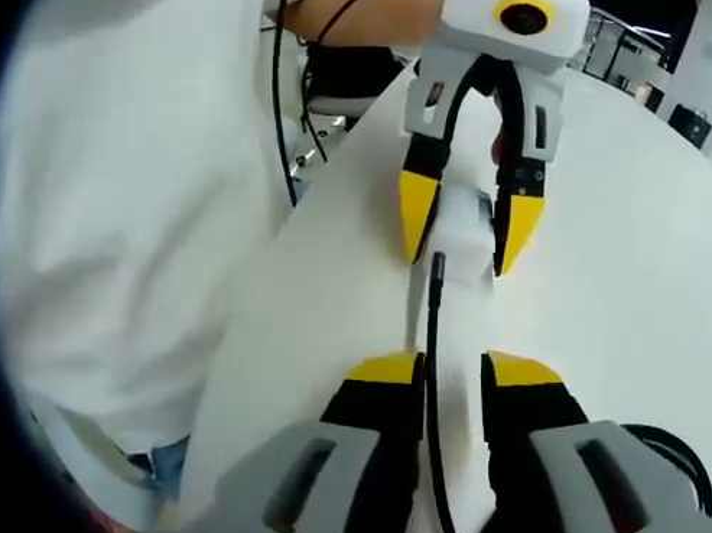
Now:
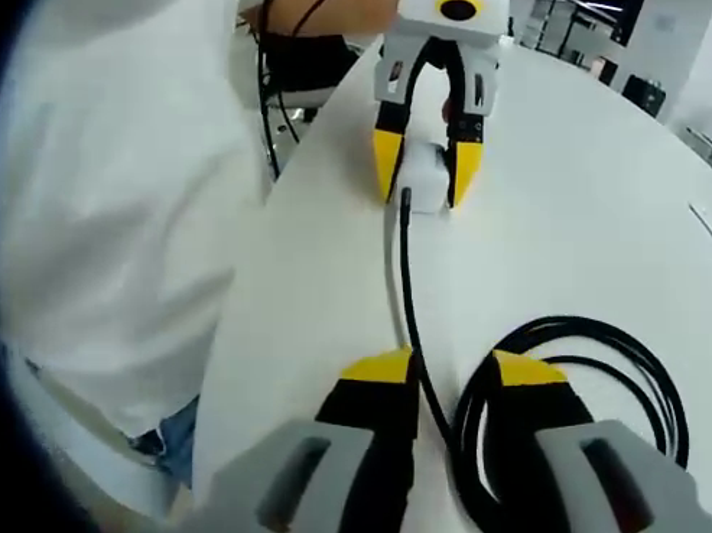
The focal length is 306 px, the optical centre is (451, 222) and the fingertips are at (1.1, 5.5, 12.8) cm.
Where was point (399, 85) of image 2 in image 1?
[437, 114]
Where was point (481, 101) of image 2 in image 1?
[543, 143]
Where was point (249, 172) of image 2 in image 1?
[257, 201]
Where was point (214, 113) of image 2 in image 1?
[222, 126]
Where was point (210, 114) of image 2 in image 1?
[217, 128]
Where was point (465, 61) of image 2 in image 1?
[524, 89]
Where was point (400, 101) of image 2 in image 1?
[438, 135]
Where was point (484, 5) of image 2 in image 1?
[557, 14]
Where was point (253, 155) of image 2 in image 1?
[263, 182]
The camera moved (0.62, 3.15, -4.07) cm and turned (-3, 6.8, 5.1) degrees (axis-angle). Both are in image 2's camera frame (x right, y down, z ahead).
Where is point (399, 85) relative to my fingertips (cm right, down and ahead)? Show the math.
Same point in image 1: (437, 114)
Lens distortion: too large to triangulate
Estimated depth ≈ 20.4 cm
Right of the camera ≈ -3.8 cm
Down from the camera ≈ -9.9 cm
Offset = (right, down, depth) - fingertips = (-3.8, -9.9, 20.4) - (1.1, 5.5, 12.8) = (-4.9, -15.4, 7.6) cm
Between the fingers? no
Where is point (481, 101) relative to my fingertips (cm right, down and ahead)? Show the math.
Same point in image 1: (543, 143)
Lens distortion: too large to triangulate
Estimated depth ≈ 22.1 cm
Right of the camera ≈ 2.3 cm
Down from the camera ≈ -9.2 cm
Offset = (right, down, depth) - fingertips = (2.3, -9.2, 22.1) - (1.1, 5.5, 12.8) = (1.2, -14.7, 9.3) cm
Between the fingers? no
